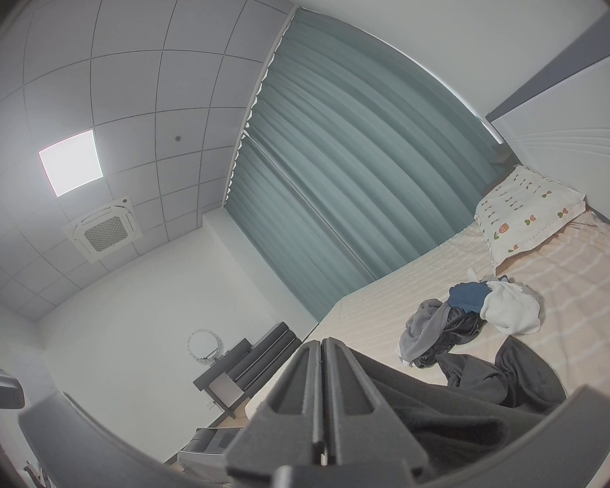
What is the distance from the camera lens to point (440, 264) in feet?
3.083

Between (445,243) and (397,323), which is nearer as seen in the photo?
(397,323)

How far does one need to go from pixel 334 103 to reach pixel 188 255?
3.289 meters

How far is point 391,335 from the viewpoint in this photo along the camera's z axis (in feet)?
2.528

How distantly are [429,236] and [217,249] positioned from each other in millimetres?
3337

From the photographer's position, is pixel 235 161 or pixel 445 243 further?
pixel 235 161

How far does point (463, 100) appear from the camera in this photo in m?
0.833

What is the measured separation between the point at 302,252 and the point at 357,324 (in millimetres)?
1597

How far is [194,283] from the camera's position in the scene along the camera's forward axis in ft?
9.810

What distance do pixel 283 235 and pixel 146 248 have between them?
2.447 m

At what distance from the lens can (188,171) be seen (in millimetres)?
2272

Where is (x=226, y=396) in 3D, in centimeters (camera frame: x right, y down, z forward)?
(-120.0, 225.9, 225.7)

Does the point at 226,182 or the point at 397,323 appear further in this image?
the point at 226,182

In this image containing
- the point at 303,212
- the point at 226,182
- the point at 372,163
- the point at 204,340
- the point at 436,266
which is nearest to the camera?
the point at 436,266

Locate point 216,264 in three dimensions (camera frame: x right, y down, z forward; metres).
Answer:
(-1.626, 0.383, 3.316)

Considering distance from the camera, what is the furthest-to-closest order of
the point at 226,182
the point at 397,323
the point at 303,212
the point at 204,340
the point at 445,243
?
the point at 226,182
the point at 204,340
the point at 303,212
the point at 445,243
the point at 397,323

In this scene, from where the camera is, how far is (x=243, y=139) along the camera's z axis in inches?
95.58

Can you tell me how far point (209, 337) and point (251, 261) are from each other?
4.736 feet

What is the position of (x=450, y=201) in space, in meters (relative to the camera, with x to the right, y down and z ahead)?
(1.164, -0.347, 1.249)

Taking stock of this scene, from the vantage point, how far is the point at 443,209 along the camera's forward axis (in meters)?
1.307

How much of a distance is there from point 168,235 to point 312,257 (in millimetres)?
2578

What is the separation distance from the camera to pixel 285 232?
2706 mm

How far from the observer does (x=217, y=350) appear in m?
2.608
